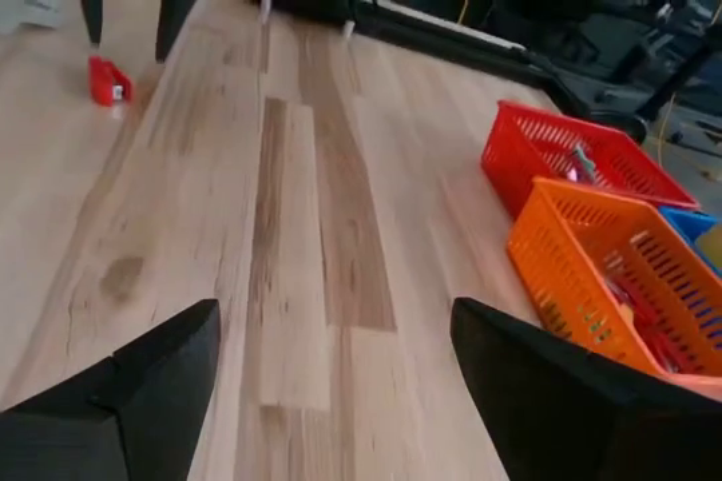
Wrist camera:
Input: To move the red stapler off the picture by the shortest route, should it be slid left or right?
Output: Left
Input: Which half, top or bottom, does the red stapler occupy after the frame is given a three-quarter turn anticlockwise?
Output: Top
